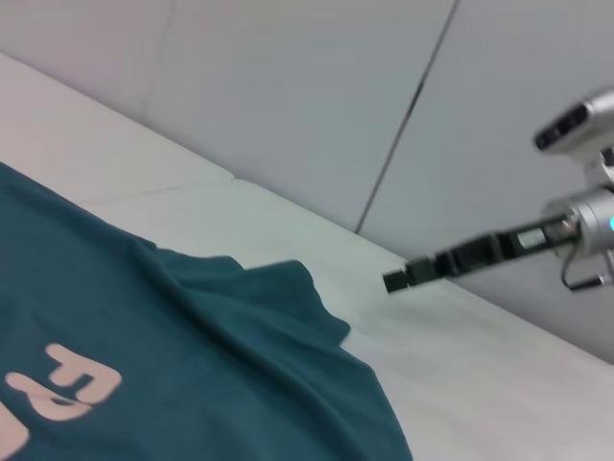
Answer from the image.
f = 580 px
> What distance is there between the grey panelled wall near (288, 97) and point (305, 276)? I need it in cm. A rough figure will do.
37
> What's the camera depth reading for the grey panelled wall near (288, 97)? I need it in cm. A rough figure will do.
81
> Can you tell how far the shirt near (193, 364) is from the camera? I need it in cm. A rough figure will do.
38
